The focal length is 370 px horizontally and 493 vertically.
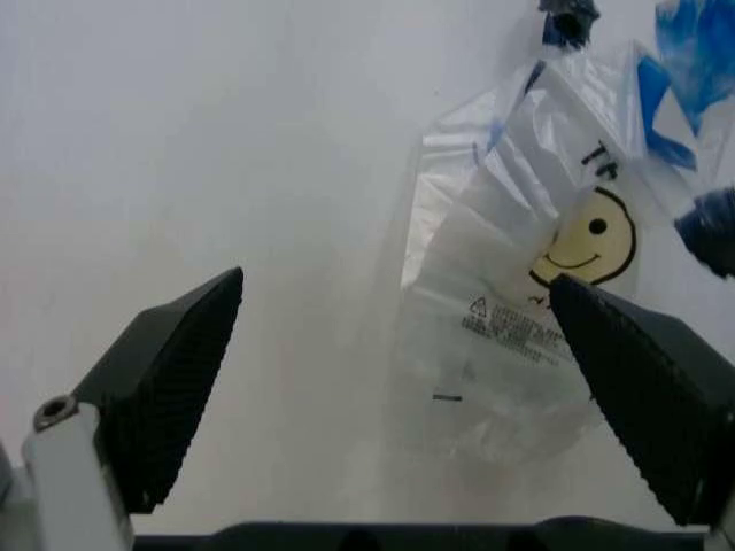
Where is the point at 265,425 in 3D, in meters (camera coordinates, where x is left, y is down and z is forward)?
(0.138, 0.154, 0.521)

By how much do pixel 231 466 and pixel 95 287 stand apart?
249 millimetres

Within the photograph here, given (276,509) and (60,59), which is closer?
(60,59)

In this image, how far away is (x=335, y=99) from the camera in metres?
0.45

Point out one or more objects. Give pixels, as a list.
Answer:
- garbage bag (517,299)

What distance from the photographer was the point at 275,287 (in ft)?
1.59

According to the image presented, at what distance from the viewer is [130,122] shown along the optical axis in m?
0.43

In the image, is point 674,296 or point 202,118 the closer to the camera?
point 202,118

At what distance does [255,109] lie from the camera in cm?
44.1

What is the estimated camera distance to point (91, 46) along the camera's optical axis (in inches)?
16.41

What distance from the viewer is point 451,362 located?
1.527 feet

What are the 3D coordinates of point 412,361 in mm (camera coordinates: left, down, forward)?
(-63, 81, 487)

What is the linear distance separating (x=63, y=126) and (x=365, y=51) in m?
0.36

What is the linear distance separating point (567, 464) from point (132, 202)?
0.63m

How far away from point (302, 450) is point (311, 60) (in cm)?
39.2

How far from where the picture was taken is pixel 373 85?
445 mm

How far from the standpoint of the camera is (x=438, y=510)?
0.54 meters
